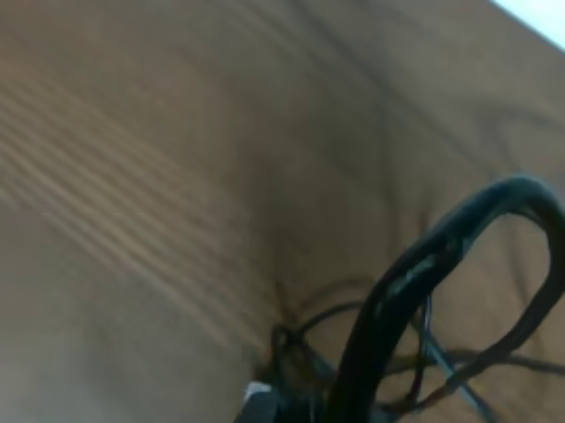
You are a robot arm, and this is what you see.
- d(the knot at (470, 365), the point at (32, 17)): 37 centimeters.
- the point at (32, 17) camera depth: 46 centimeters.
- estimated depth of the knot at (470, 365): 45 centimeters.
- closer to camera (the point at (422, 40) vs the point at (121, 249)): The point at (121, 249).
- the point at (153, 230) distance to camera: 43 centimeters.
